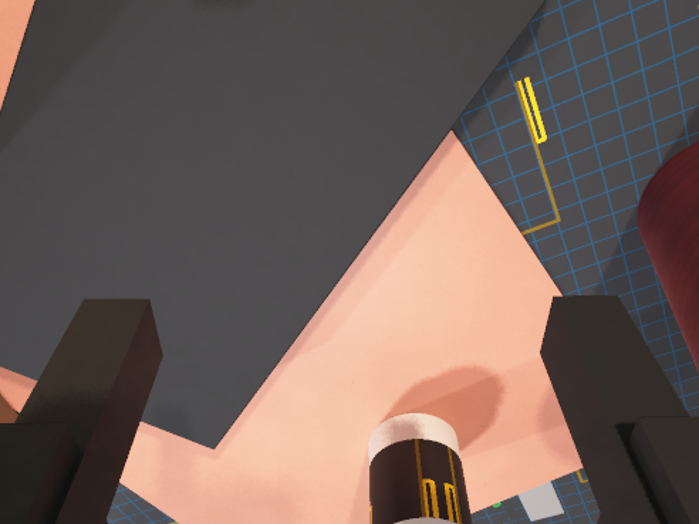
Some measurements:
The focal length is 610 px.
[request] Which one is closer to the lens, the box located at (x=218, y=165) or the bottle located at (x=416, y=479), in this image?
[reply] The box is closest.
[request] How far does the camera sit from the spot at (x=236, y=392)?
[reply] I'd say 0.230 metres.
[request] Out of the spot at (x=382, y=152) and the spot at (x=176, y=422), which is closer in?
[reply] The spot at (x=382, y=152).
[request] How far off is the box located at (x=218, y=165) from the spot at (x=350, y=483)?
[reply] That's roughly 0.194 metres.
